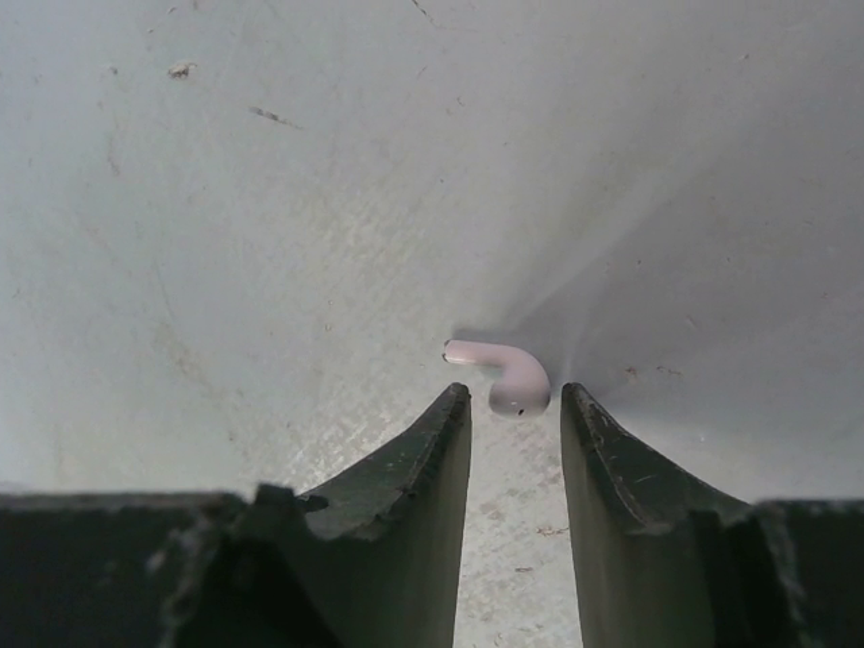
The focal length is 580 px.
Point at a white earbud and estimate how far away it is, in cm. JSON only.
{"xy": [517, 398], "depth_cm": 15.1}
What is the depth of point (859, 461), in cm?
13.1
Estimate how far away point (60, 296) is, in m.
0.21
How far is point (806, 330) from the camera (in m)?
0.13
